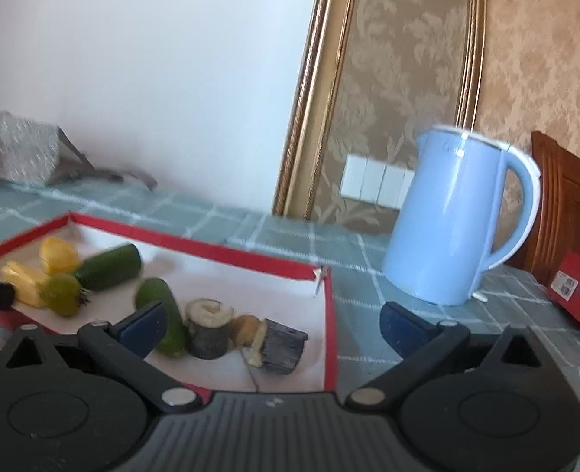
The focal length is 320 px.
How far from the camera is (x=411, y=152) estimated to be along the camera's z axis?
66.1 cm

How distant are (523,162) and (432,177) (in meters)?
0.134

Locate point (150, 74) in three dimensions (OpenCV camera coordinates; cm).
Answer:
(-35.4, -41.2, 69.6)

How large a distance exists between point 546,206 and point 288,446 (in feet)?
2.863

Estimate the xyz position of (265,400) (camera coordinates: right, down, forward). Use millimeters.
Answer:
(-4, 32, 57)

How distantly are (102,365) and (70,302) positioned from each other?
18.8cm

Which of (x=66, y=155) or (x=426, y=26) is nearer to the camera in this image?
(x=66, y=155)

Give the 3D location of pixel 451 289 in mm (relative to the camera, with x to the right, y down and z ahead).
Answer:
(220, 74, 399)

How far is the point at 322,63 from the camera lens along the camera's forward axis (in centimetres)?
59.9

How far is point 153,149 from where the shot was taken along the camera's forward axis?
75.6 cm

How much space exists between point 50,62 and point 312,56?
0.789 m

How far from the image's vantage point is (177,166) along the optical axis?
768 millimetres

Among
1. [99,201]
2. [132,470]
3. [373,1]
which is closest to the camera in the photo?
[132,470]

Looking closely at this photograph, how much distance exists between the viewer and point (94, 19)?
2.087 feet

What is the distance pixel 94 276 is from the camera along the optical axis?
24.7 cm

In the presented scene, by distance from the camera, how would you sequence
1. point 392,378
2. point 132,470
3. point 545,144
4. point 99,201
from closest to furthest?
point 132,470, point 392,378, point 99,201, point 545,144

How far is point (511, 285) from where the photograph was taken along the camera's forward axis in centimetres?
51.9

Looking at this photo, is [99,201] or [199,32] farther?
[199,32]

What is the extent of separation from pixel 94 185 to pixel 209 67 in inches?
15.53

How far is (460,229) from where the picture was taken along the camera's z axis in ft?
1.270

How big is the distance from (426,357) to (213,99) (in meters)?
0.772

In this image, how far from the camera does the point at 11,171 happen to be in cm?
44.1
